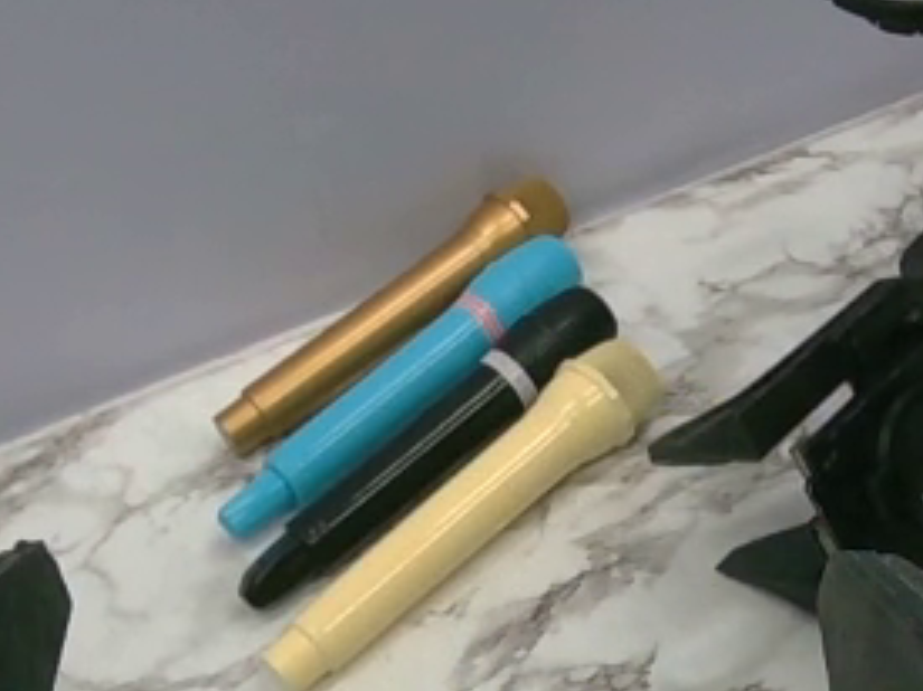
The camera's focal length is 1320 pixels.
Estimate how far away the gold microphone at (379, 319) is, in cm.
73.8
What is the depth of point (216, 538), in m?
0.663
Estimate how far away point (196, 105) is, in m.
0.653
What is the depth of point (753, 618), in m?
0.582
